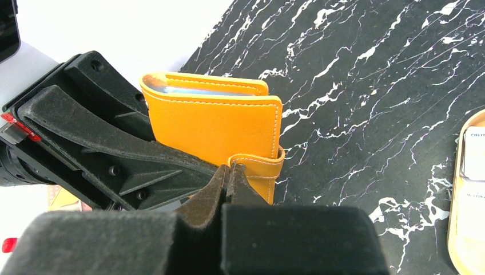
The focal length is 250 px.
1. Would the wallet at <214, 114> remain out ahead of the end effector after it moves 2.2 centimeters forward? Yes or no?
No
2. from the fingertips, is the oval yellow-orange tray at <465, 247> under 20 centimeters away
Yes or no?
No
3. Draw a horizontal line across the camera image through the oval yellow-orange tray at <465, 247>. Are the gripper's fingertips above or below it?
Above
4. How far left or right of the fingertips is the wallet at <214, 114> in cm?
Left 0.7 centimeters
